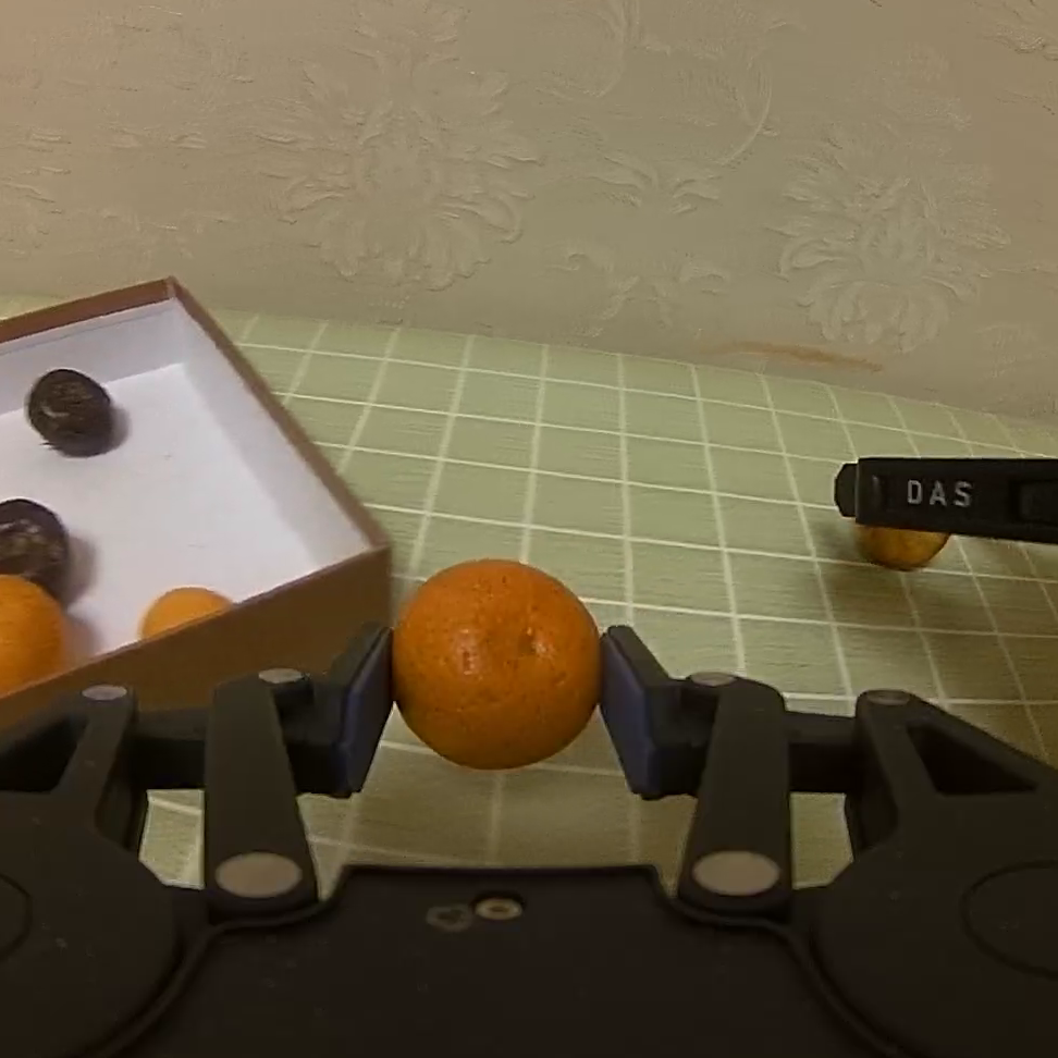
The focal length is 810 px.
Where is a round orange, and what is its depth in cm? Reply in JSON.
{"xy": [493, 643], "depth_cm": 13.7}
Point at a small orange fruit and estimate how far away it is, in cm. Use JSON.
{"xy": [3, 634], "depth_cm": 19.1}
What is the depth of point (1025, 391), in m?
0.43
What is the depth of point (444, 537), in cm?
29.6
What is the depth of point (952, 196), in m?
0.38
